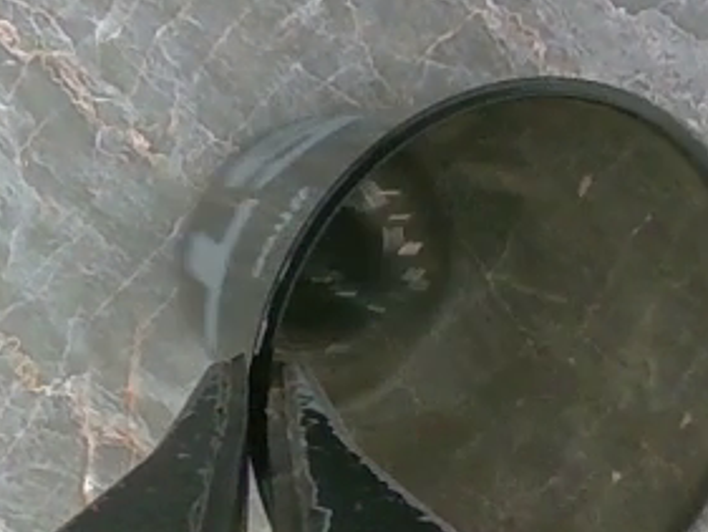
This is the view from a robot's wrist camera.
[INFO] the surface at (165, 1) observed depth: 22.9 centimeters
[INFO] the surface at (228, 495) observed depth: 9.8 centimeters
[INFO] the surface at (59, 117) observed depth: 22.8 centimeters
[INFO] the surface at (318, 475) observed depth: 10.0 centimeters
